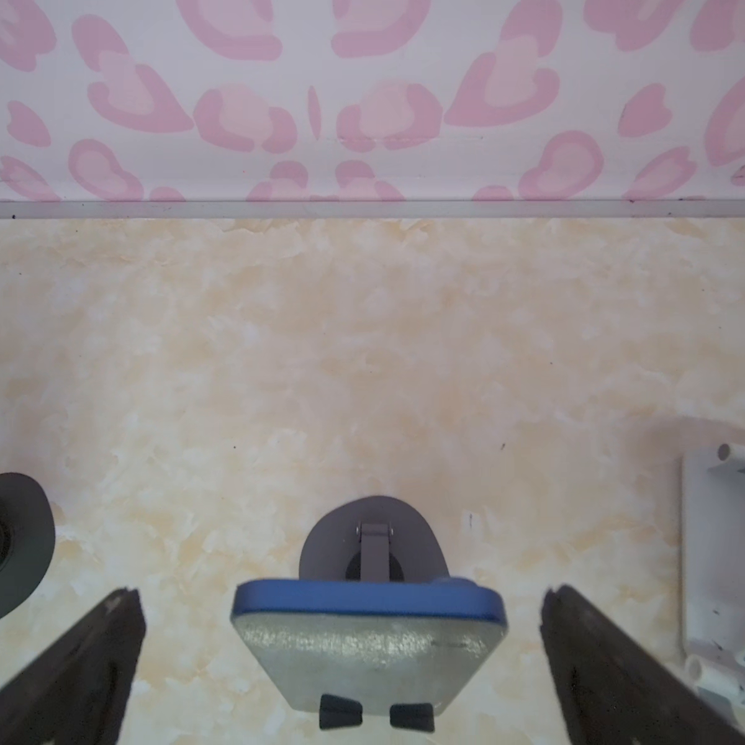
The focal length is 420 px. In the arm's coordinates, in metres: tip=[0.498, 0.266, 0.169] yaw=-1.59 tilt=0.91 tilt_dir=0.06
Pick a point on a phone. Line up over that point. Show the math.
Phone: pixel (369, 635)
Going straight down, the gripper lands at: (336, 610)
Error right in the picture ≈ 0.007 m
Error up in the picture ≈ -0.006 m
Picture right, in the arm's axes = (cos(yaw), sin(yaw)) = (cos(-1.59), sin(-1.59)) = (-0.019, -1.000)
Picture up, in the arm's axes = (-sin(yaw), cos(yaw)) = (1.000, -0.019)
Move = error right · picture right + error up · picture up = 0.007 · (-0.019, -1.000) + (-0.006) · (1.000, -0.019) = (-0.006, -0.007) m
Target = tip + move = (0.498, 0.266) + (-0.006, -0.007) = (0.492, 0.259) m
Length of the move = √((-0.006)² + (-0.007)²) = 0.009 m
Lined up before moving (within 0.02 m)? 0.009 < 0.02, so yes
